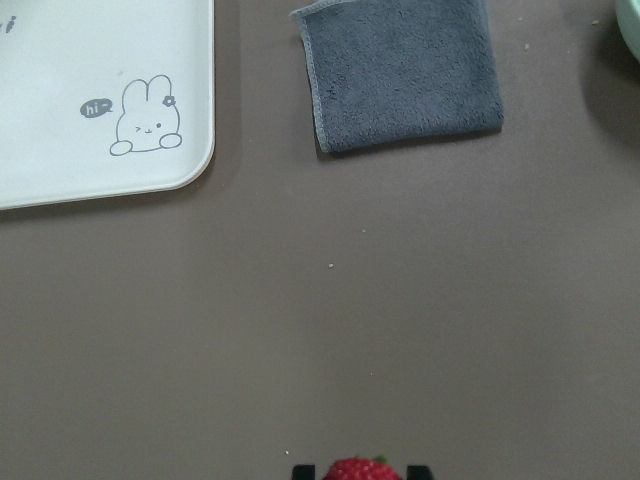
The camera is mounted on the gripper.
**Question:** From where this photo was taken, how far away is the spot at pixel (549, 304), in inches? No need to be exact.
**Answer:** 11 inches

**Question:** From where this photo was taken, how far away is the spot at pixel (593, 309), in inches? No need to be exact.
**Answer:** 11 inches

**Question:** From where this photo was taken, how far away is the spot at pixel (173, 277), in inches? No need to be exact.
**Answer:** 13 inches

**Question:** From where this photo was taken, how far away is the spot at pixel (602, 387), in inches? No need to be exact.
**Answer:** 10 inches

